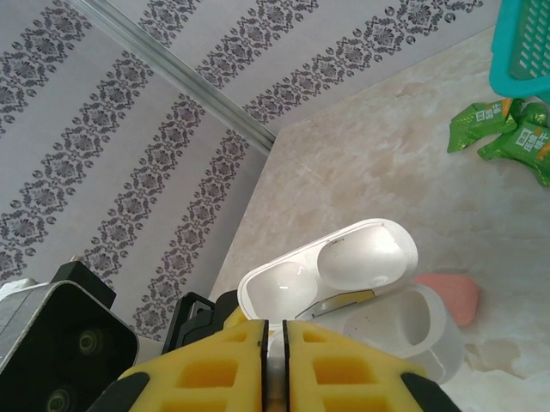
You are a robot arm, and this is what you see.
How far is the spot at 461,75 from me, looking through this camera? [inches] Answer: Approx. 17.6 inches
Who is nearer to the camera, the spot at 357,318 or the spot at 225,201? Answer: The spot at 357,318
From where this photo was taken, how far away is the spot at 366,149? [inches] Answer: Approx. 20.7 inches
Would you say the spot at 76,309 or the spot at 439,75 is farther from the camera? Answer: The spot at 439,75
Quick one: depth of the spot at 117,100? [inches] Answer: Approx. 26.3 inches
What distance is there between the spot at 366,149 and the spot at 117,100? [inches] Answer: Approx. 19.4 inches
